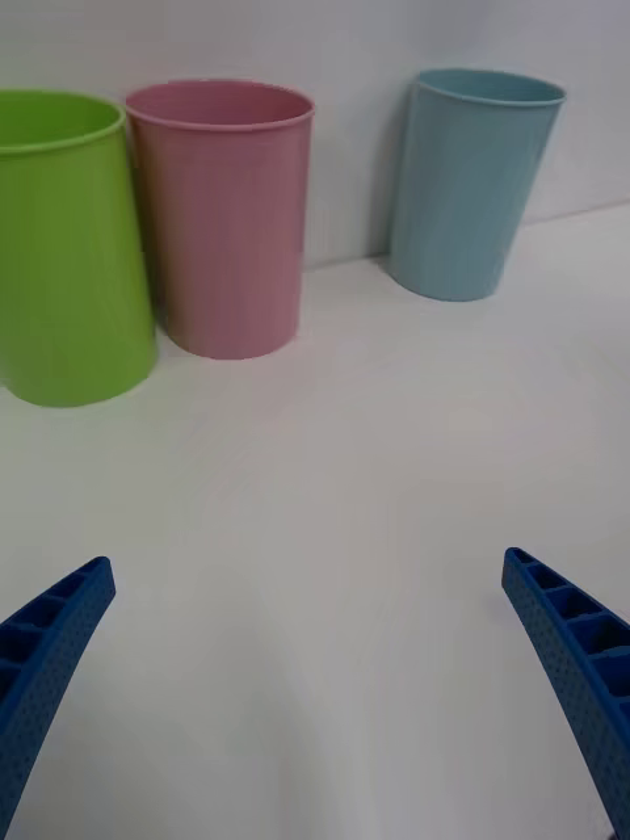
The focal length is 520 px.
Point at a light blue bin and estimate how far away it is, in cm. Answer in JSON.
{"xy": [474, 184], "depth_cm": 55.2}
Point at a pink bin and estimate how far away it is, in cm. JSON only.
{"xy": [222, 218], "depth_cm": 43.6}
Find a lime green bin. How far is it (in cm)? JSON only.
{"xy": [64, 250], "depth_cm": 38.3}
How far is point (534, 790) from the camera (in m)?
0.272
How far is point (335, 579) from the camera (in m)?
0.355
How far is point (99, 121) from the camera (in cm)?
43.6
